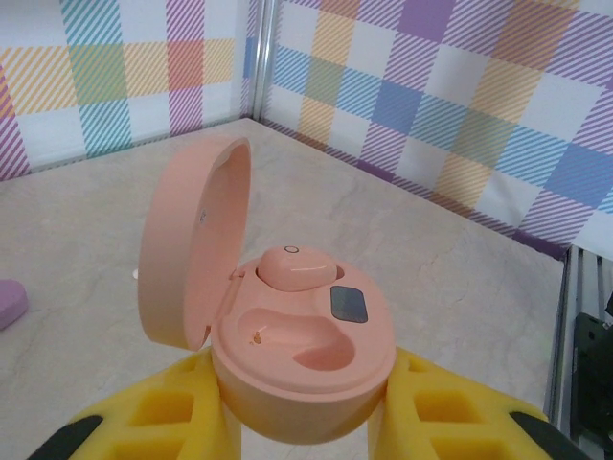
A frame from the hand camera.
Considering only the seated earbud at 290,268 and the lid, is the seated earbud at 290,268 in the background or the foreground?
(a) the foreground
(b) the background

b

Which would a tape measure from the camera show a bigger reading for, the lid or the seated earbud at 290,268?
(a) the seated earbud
(b) the lid

a

In the camera image, the lid is absent from which side of the seated earbud at 290,268: left or right?
(a) right
(b) left

a

Was the camera aimed too far right to have the lid centred?
(a) no
(b) yes

b

